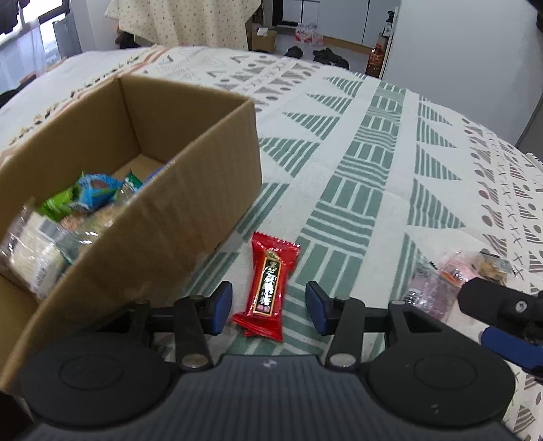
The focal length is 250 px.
Guess how far the red snack bar at (270, 282) is from the lens.
Answer: 15.3 centimeters or so.
camera to point (295, 399) distance pls
Answer: Maybe 4.6 centimeters.
Is point (207, 118) nearer to the camera than the cardboard box at (163, 217), or the other way round?
Answer: The cardboard box at (163, 217), I think.
How far from the camera would you say the patterned cloth at (373, 163) is?
Answer: It's 25.2 centimeters away.
Point (239, 292) or point (200, 77): which one is farther away from the camera?
Answer: It's point (200, 77).
